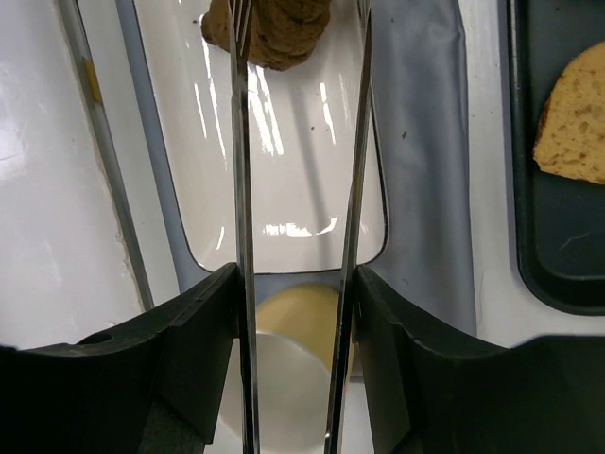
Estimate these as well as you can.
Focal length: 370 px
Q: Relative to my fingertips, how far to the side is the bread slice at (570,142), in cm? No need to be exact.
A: 15 to the right
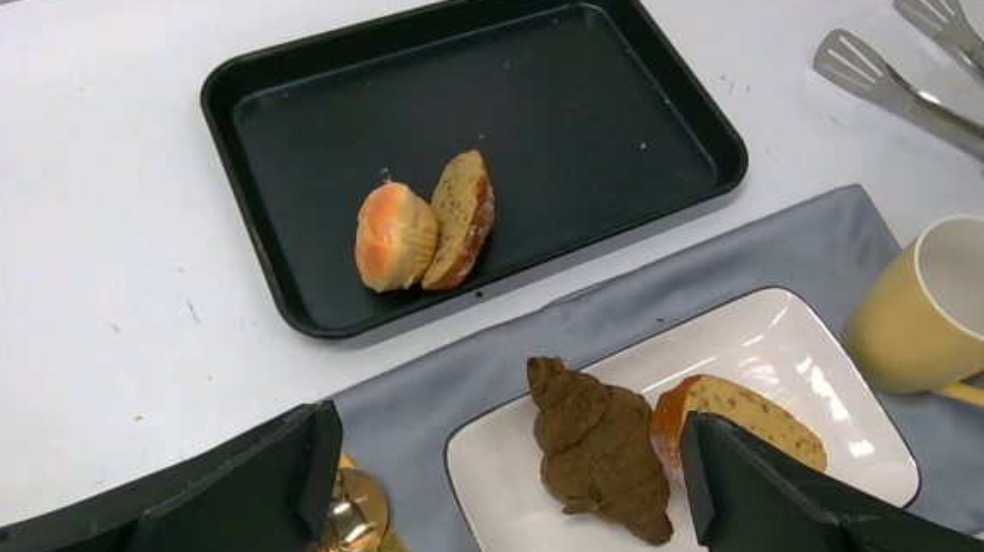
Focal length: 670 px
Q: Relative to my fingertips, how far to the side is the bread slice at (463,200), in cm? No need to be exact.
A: 4 to the left
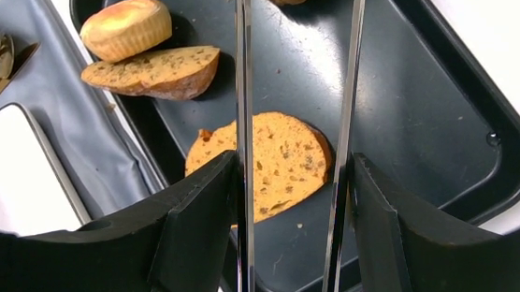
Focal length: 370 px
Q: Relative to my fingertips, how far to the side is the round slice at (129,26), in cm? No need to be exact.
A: 12 to the left
